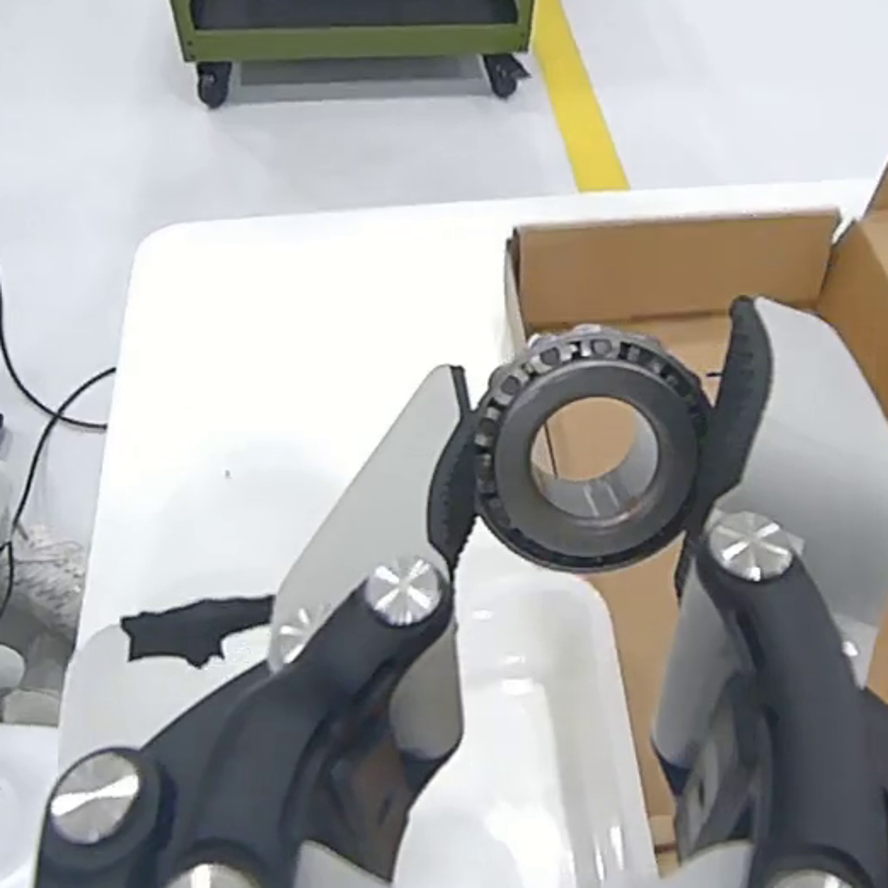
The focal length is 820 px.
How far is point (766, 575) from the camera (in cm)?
8.2
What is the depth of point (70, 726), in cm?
28.1
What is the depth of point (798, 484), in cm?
9.1
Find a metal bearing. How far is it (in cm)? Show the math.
Location: (580, 525)
Opposite edges: (570, 569), (603, 327)
Size in the image = sqrt((603 - 570)^2 + (569 - 327)^2) = 244 px
Real size: about 3.7 cm
Distance from the camera = focal length * real size / size in the image = 820 * 3.7 / 244 = 12.4 cm
